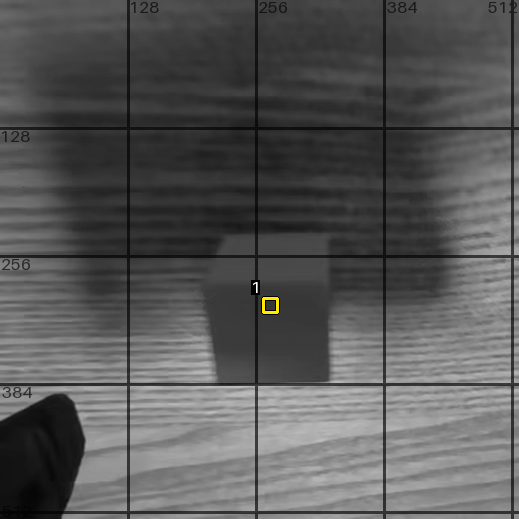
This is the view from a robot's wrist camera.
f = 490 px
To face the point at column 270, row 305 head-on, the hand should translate 1 centimeter to the left and 2 centimeters up.
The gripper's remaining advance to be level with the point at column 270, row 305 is 1 centimeter.
